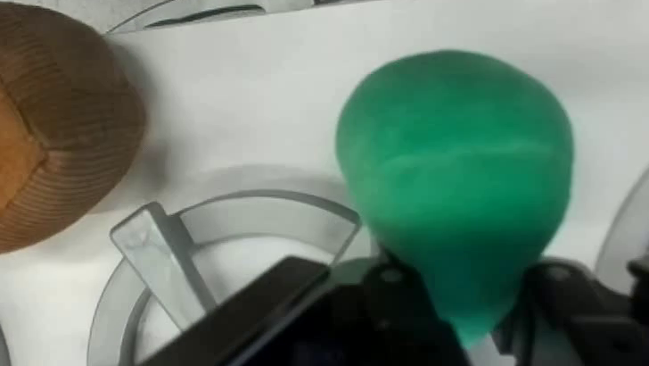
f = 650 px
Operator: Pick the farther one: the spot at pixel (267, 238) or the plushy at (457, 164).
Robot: The spot at pixel (267, 238)
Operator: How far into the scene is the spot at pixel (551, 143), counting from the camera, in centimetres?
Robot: Around 13.3 cm
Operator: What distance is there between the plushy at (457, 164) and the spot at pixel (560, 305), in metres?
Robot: Around 0.033 m
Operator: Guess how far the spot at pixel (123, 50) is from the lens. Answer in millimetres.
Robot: Around 244 mm
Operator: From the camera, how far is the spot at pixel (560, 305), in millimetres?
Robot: Around 114 mm
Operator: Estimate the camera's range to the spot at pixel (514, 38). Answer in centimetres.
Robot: Around 21.2 cm
